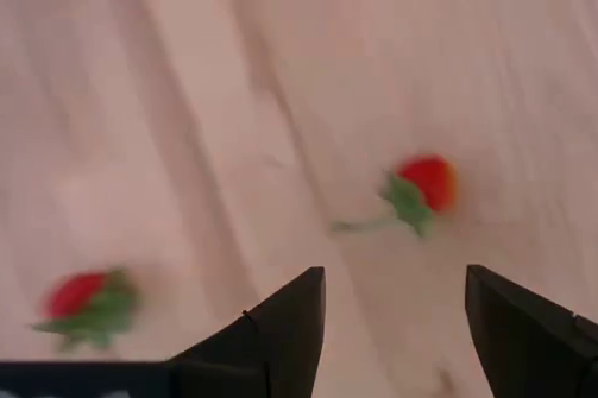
### Work out how far left or right the small strawberry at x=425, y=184 is from the claw. Give it in centimetres. Just the number. Positive means right.
1.6

### How deep is the small strawberry relative to the fingertips, in the gripper's pointing direction in centimetres? Just the number.
4.9

### Relative to the claw's center line in the wrist camera, how far up or down is the small strawberry in centimetres? Just the number. Positive means up.
1.5

